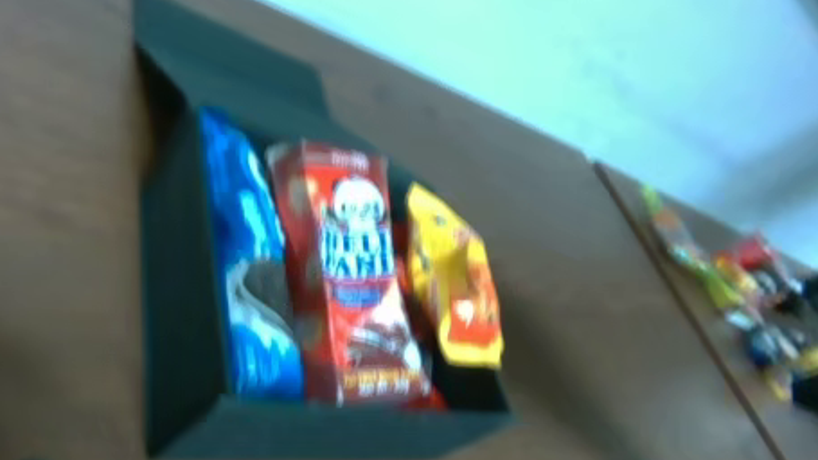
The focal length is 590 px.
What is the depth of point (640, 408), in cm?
65.0
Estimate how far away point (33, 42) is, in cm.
39.5
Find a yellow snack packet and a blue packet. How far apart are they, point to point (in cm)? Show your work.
Yellow snack packet: at (448, 265), depth ≈ 36.6 cm
Blue packet: at (268, 376), depth ≈ 25.8 cm
Offset in the image plane ≈ 11.5 cm
Depth offset = 36.6 - 25.8 = 10.8 cm
Distance = √(offset in the image plane² + depth offset²) = √(11.5² + 10.8²) = 15.8 cm
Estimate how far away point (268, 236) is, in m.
0.29
